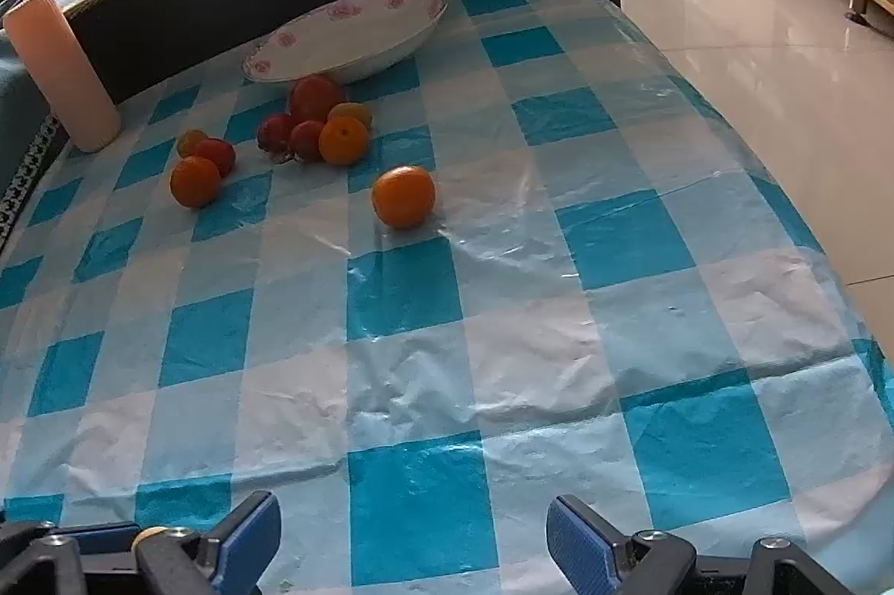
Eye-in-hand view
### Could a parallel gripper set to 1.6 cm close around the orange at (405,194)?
no

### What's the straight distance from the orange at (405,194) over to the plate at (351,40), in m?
The distance is about 0.275 m.

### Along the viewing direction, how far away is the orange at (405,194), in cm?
Estimated at 28.3 cm.

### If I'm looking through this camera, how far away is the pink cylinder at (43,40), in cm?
38.4 cm or so.

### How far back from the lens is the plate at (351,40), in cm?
Somewhere near 45.0 cm.

